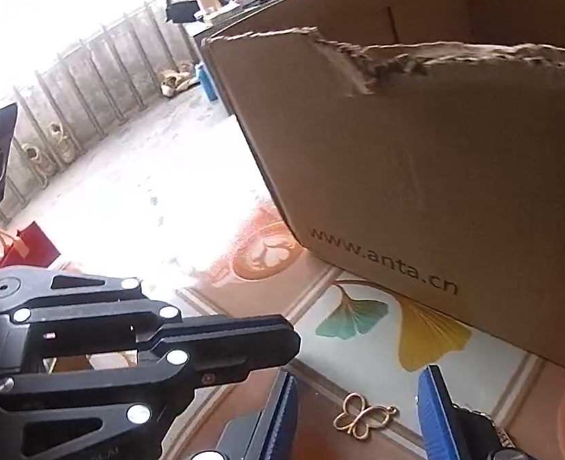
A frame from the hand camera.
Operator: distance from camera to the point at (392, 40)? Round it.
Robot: around 0.21 m
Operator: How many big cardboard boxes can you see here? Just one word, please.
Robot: One
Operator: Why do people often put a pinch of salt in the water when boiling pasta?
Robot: To season the pasta as it cooks.
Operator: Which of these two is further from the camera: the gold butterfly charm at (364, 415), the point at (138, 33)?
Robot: the point at (138, 33)
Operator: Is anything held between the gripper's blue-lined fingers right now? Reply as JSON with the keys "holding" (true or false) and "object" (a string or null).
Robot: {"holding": false, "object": null}
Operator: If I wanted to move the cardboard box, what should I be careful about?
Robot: Avoid pulling on its torn top edge.
